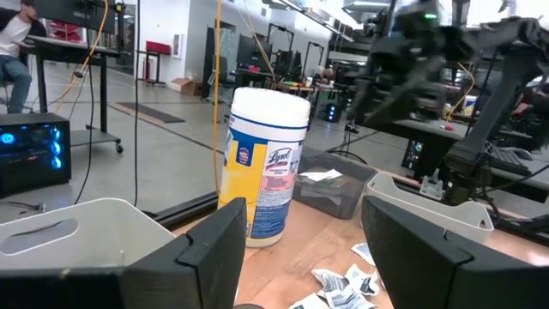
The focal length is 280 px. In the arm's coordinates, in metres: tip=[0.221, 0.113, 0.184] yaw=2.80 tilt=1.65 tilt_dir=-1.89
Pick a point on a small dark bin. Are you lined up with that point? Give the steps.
Small dark bin: pixel (337, 193)
Spot straight below the gripper: below the picture
Gap right in the picture ≈ 0.129 m
Gap up in the picture ≈ 0.387 m
Picture right, in the arm's axes = (cos(yaw), sin(yaw)) = (cos(2.80), sin(2.80)) = (-0.942, 0.335)
Picture up, in the arm's axes = (-sin(yaw), cos(yaw)) = (-0.335, -0.942)
Move = gap right · picture right + gap up · picture up = 0.129 · (-0.942, 0.335) + 0.387 · (-0.335, -0.942) = (-0.251, -0.321) m
New position = tip + move = (0.221, 0.113) + (-0.251, -0.321) = (-0.030, -0.208) m
Length of the move = √((-0.251)² + (-0.321)²) = 0.407 m
Lined up (within 0.02 m)? 0.407 ≥ 0.02, so no
